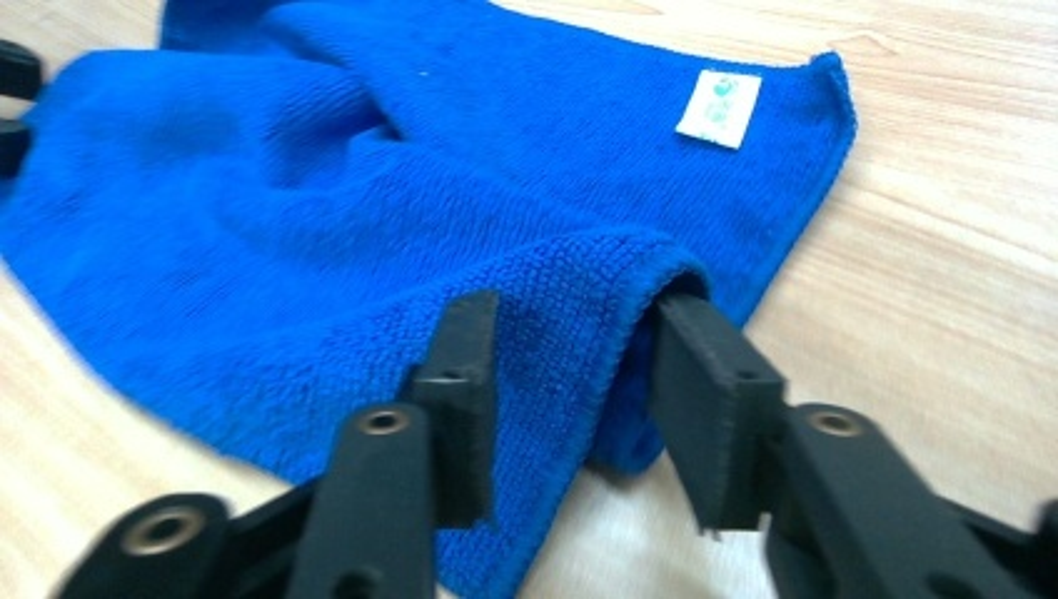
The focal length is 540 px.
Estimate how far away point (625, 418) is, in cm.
10.9
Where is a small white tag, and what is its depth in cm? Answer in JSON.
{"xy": [717, 113], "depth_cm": 17.8}
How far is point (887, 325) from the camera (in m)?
0.133
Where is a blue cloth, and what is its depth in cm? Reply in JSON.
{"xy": [318, 168], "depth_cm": 17.1}
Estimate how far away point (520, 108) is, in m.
0.193
